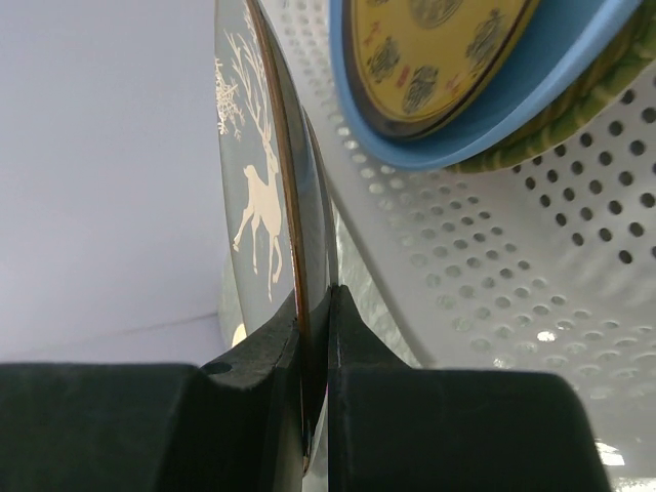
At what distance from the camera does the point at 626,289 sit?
0.163 metres

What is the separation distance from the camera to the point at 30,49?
0.421 meters

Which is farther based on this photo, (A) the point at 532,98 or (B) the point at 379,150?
(B) the point at 379,150

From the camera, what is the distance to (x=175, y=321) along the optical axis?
1078 millimetres

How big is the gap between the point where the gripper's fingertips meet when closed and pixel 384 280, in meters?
0.038

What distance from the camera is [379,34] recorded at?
0.703 feet

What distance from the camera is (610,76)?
0.392 feet

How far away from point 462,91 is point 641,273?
0.102 m

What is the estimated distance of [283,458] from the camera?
0.065 meters

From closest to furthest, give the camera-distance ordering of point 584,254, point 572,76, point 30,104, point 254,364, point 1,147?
point 254,364, point 572,76, point 584,254, point 30,104, point 1,147

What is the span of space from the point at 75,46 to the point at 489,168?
478mm

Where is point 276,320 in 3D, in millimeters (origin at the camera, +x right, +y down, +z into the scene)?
(-16, 20, 106)

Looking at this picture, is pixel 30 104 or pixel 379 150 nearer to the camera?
pixel 379 150

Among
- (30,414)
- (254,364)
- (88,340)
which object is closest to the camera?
(30,414)

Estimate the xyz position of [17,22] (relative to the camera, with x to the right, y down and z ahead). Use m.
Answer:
(-0.316, -0.220, 0.396)

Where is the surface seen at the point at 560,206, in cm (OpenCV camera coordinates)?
(10.5, -1.7, 18.6)

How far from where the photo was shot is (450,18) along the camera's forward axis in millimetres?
167

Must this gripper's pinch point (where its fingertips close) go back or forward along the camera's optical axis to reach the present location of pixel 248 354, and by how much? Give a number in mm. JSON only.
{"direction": "back", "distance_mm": 66}

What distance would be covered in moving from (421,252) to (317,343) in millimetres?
97

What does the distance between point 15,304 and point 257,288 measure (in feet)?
2.539

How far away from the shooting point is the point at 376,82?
0.213 metres

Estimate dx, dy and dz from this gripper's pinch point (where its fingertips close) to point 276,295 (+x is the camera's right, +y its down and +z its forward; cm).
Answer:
(-2.7, 1.0, 6.8)

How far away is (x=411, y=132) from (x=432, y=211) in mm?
45

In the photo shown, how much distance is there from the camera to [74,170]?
56.8 cm

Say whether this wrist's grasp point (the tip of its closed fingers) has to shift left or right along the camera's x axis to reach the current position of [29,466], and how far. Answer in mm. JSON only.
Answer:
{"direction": "left", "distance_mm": 17}

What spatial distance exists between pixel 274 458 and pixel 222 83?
21.2cm

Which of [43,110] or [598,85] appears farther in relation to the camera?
[43,110]
